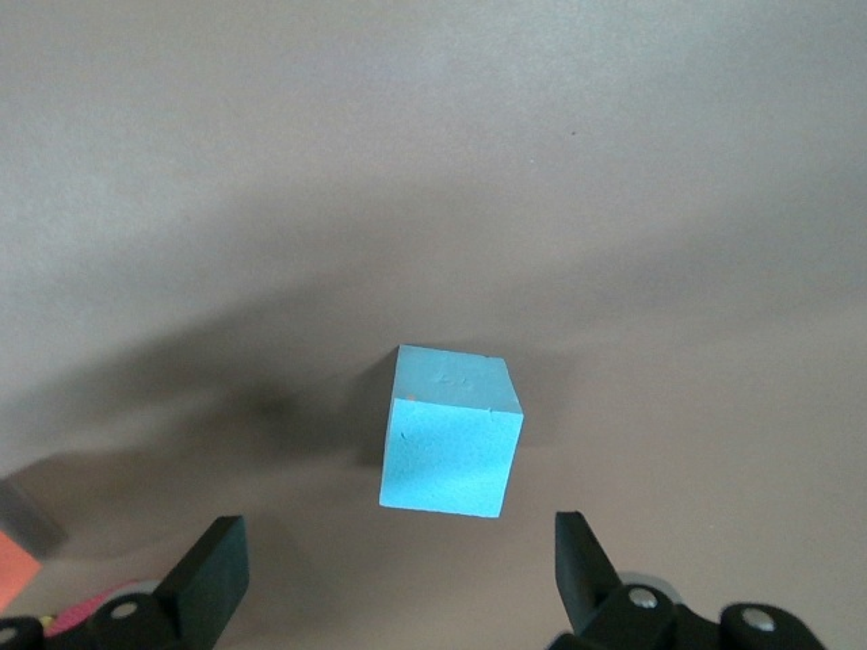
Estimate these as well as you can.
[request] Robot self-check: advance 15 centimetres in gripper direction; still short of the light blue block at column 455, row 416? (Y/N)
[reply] N
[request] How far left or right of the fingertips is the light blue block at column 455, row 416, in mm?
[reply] 20 millimetres right
